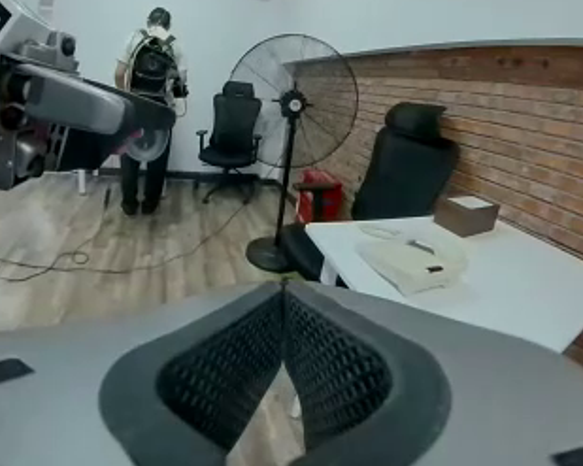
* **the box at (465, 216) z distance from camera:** 0.84 m.
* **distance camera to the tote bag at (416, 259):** 0.60 m.
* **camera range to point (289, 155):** 1.74 m.
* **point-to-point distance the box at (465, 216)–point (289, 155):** 1.14 m.
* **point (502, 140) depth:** 0.98 m.
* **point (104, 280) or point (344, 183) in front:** Point (104, 280).
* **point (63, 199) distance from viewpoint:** 2.14 m.
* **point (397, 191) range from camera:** 1.36 m.
